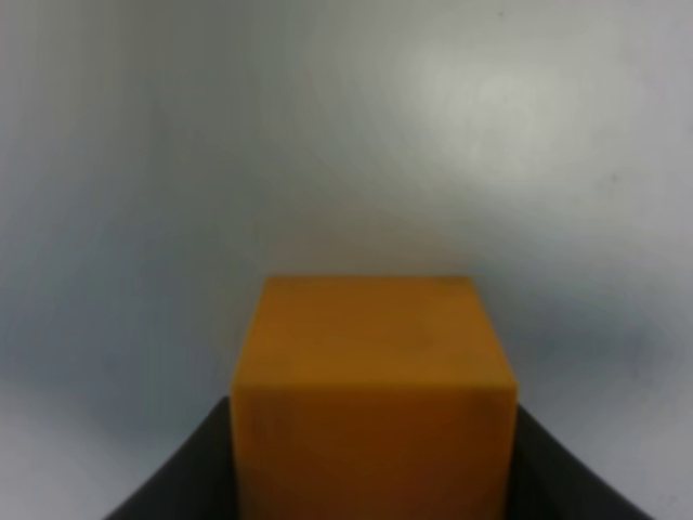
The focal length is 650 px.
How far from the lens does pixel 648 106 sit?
0.409 ft

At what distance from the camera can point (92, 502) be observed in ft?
0.546

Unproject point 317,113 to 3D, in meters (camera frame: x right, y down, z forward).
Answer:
(-0.007, -0.029, 0.128)

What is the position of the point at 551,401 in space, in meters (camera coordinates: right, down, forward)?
(0.045, 0.031, 0.150)

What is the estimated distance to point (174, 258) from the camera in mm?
141

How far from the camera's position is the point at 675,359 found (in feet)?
0.474

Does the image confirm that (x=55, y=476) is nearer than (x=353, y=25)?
No

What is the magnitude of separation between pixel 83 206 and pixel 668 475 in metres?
0.147

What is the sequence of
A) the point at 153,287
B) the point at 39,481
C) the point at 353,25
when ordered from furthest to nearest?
1. the point at 39,481
2. the point at 153,287
3. the point at 353,25

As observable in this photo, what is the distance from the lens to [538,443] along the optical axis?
0.101 m

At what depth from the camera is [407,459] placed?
0.314 feet

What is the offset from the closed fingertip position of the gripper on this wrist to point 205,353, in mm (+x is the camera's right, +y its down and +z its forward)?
(-37, -10, 25)

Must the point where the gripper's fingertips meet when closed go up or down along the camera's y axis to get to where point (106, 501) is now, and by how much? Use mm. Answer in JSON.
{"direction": "down", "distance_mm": 29}

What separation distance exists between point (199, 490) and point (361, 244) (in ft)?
0.209

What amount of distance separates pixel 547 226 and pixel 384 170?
1.38 inches

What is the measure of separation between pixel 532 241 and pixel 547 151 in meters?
0.018

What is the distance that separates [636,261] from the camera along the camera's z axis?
0.136 metres

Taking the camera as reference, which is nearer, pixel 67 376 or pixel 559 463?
pixel 559 463

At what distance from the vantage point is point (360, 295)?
0.416ft

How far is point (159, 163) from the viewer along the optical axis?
13.3 centimetres

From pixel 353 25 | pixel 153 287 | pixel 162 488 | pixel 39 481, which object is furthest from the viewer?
pixel 39 481

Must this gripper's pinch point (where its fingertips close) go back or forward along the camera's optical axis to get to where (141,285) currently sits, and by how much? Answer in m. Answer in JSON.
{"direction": "forward", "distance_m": 0.020}

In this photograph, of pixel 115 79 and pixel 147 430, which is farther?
pixel 147 430

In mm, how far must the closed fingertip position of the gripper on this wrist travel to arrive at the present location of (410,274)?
33

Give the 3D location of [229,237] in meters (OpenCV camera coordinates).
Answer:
(-0.026, -0.006, 0.138)

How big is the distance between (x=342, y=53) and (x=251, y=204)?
35mm
